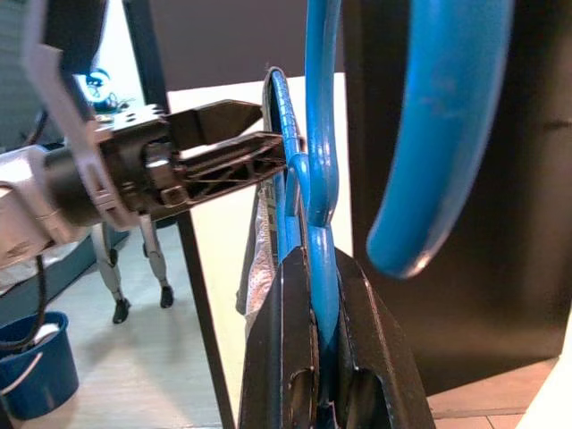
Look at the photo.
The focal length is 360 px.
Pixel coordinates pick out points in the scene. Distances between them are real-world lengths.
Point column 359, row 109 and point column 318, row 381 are 27.4 inches apart.
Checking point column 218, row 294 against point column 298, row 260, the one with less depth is point column 298, row 260.
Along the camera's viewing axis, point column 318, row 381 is 2.6 inches out.
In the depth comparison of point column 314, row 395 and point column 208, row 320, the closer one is point column 314, row 395.
